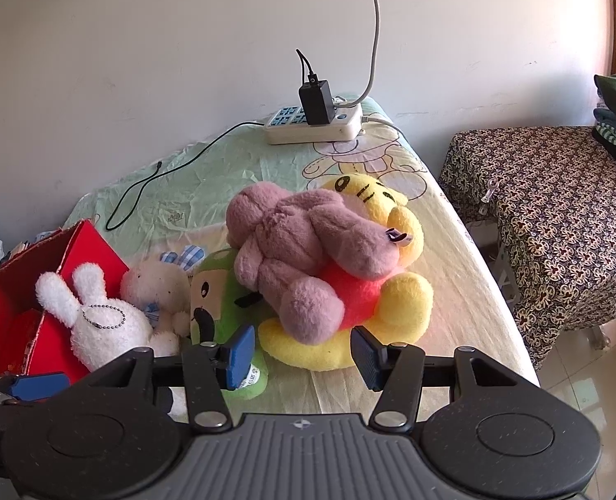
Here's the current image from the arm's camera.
[request] Depth reading at the yellow plush at 385,313? Report lengths in m.
[reply] 0.190 m
[request] I'm trying to tell which is farther from the camera, the spot at pixel 234,184 or the spot at pixel 280,103.
[reply] the spot at pixel 280,103
[request] Is the distance from the camera to the spot at pixel 458,266 greater than the distance to the spot at pixel 73,330?
[reply] yes
[request] distance the spot at pixel 458,266 and the spot at pixel 284,154
Report lengths in m.
[reply] 0.336 m
[request] The spot at pixel 171,138 and the spot at pixel 284,154: which is further from the camera?
[reply] the spot at pixel 171,138
[request] At what distance from the camera does the spot at pixel 536,95 appear? Report lengths in m.
[reply] 0.605 m
[request] How much distance lies between the yellow plush at 385,313 and the spot at pixel 280,103, point to point? Report lengths in m.
[reply] 0.557 m
